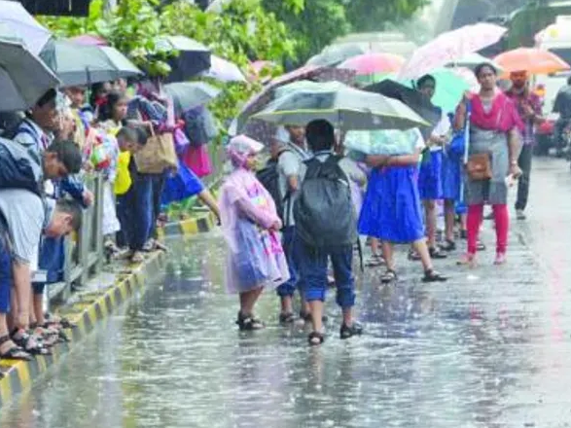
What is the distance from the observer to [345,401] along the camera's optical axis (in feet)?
45.6

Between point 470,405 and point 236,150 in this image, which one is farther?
point 236,150

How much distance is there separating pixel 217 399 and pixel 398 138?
7896 mm

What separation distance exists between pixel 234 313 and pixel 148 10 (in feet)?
27.4

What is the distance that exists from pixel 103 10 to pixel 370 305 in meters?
10.4

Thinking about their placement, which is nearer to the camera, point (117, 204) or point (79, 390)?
point (79, 390)

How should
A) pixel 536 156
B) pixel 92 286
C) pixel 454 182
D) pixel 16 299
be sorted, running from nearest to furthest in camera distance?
pixel 16 299 → pixel 92 286 → pixel 454 182 → pixel 536 156

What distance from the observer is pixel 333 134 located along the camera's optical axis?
17422 millimetres

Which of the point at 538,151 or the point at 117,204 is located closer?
the point at 117,204

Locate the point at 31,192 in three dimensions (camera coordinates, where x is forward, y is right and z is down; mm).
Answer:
(15321, -1496, -129)

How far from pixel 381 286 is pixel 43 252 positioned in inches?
179

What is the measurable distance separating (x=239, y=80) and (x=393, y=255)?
6.85m

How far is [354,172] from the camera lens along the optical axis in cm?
2253

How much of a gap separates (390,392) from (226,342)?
3178 millimetres

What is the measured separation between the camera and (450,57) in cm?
2459

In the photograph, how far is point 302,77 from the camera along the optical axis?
24119 mm

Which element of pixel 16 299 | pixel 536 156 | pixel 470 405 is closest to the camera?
pixel 470 405

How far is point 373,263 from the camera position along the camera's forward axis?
23.5 m

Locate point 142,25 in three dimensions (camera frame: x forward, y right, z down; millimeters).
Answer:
(26498, -1455, -1915)

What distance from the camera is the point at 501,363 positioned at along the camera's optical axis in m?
15.4

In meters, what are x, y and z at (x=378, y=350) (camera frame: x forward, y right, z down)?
(16.42, 0.59, 0.86)

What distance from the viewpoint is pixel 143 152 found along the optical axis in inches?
928

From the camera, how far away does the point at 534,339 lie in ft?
54.6
